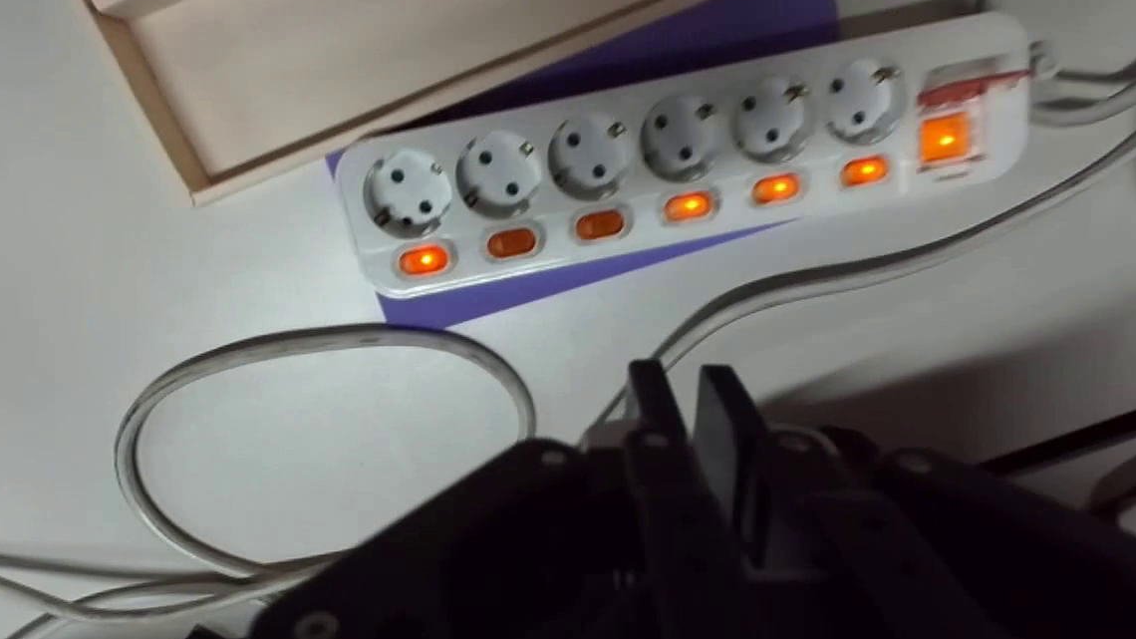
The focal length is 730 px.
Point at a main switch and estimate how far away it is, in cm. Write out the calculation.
Position in the image: (946, 140)
Endpoints: (920, 138), (971, 138)
Apparent span = 971 − 920 = 51 px
Real span ≈ 2.4 cm
Distance from the camera = focal length × real span / apparent span = 730 × 2.4 / 51 = 34.4 cm
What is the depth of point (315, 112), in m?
0.347
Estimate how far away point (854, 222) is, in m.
0.389
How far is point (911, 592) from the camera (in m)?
0.083
